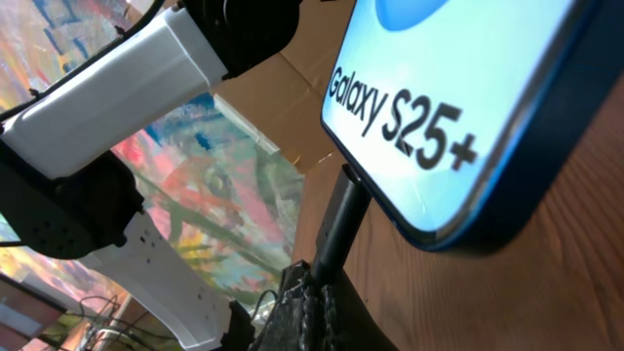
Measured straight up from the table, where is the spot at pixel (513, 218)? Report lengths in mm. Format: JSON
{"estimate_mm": 335}
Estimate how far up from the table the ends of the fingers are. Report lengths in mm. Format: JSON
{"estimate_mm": 312}
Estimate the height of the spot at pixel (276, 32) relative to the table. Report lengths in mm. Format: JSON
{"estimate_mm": 360}
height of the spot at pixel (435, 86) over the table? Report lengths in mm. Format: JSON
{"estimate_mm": 346}
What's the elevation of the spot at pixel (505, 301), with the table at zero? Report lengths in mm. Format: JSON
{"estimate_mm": 0}
